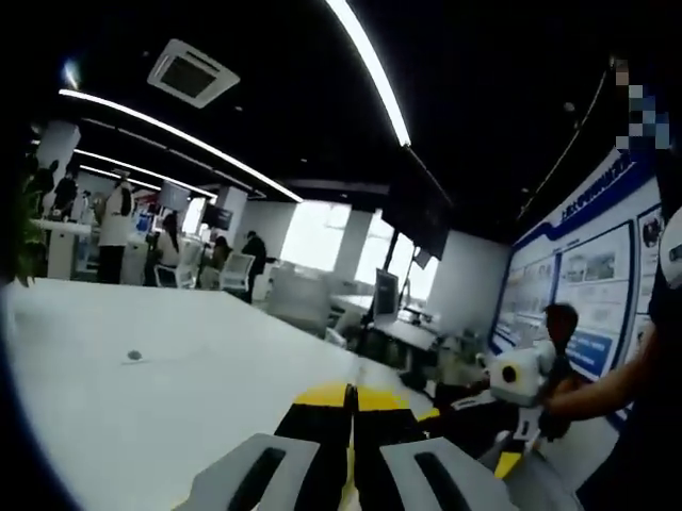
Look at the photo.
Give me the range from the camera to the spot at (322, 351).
Approx. 0.77 m

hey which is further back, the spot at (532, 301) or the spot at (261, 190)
The spot at (261, 190)

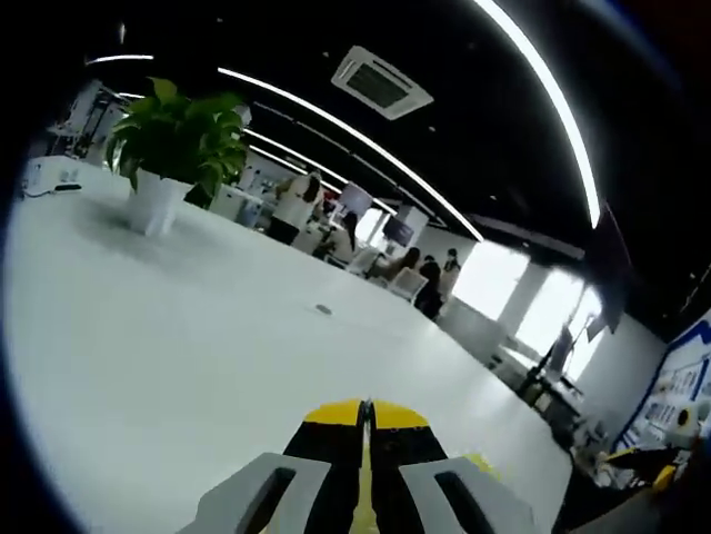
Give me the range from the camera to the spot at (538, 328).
Approx. 3.65 m

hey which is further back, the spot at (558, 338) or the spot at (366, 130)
The spot at (366, 130)

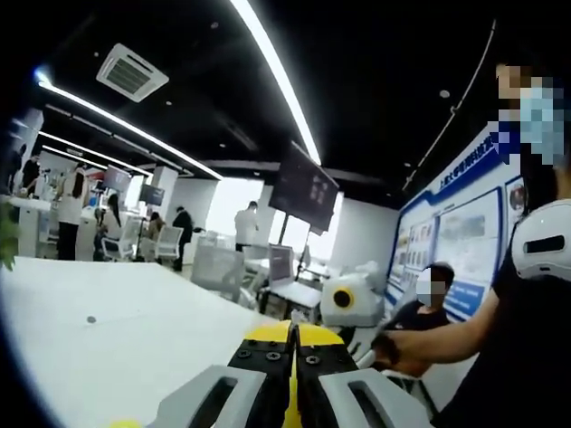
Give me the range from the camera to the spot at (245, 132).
Approx. 3.12 m

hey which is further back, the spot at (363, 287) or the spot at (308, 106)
The spot at (308, 106)

